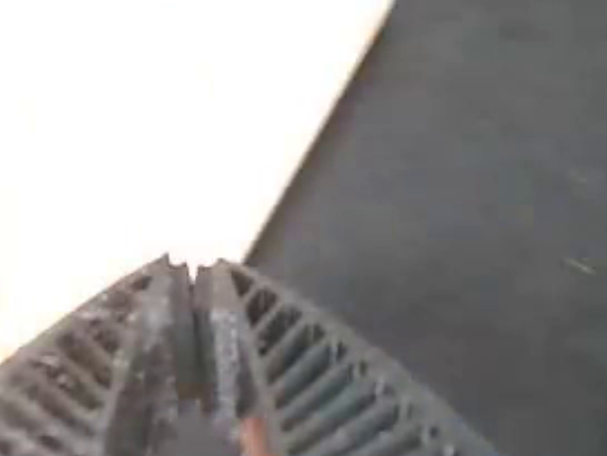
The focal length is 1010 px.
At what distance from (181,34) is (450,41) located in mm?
45

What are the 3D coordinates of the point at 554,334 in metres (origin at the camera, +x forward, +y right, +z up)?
(0.169, 0.041, -0.017)

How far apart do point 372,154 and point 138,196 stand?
0.127 feet

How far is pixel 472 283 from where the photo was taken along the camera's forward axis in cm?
16.8

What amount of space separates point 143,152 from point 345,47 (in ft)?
0.120

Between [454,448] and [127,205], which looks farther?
[127,205]

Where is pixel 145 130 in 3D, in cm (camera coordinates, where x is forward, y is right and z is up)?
(15.9, -2.5, 1.6)

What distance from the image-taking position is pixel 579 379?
0.170 meters

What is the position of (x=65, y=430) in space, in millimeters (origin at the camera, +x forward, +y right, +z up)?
(96, -22, -19)

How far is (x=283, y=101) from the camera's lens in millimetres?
159

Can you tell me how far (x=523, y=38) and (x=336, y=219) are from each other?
0.145 feet

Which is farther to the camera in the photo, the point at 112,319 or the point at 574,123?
the point at 574,123

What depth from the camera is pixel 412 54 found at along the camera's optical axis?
16.7 cm

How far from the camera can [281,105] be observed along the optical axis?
0.520 ft

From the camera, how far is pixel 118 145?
0.158 meters

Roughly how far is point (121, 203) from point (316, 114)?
1.34 inches

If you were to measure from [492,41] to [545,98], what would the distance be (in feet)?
0.043

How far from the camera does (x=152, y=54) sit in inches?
6.24

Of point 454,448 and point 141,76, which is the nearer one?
point 454,448

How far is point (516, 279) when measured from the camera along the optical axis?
0.553ft

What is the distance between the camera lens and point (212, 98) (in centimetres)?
15.9
